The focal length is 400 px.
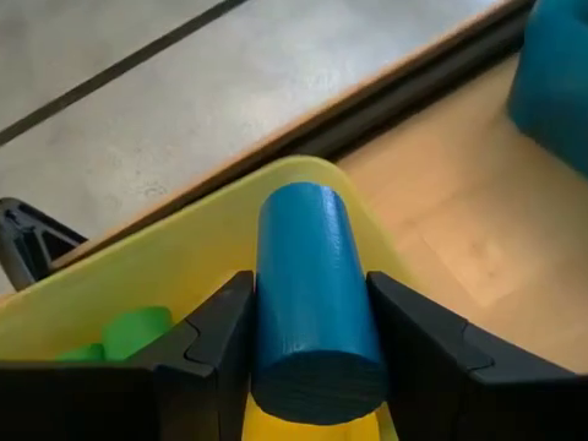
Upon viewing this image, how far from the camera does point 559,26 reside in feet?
0.515

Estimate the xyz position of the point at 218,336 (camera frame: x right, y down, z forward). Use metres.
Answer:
(-0.013, 0.020, 0.068)

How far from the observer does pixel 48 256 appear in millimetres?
187

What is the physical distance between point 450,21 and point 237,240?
1488 millimetres

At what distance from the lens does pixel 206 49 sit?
4.736 ft

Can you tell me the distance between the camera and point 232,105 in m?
1.311

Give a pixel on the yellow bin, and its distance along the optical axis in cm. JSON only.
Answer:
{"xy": [114, 276], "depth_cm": 14.3}

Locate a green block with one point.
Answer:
[134, 331]

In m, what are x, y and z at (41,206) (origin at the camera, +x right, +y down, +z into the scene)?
(-0.821, -0.046, 1.220)

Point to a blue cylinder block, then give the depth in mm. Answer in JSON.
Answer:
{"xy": [312, 288], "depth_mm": 88}

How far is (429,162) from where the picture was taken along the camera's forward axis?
210mm

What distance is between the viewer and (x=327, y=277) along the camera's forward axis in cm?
9.1

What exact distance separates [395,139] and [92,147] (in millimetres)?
1330

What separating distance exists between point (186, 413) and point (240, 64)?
1.469 m

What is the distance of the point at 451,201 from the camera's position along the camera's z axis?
0.658ft

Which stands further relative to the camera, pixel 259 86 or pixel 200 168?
pixel 259 86

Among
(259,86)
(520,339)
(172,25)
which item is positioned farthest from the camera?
(172,25)

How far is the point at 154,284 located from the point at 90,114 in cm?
144.8

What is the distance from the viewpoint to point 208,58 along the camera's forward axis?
1.423 m

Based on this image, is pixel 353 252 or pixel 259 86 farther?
pixel 259 86
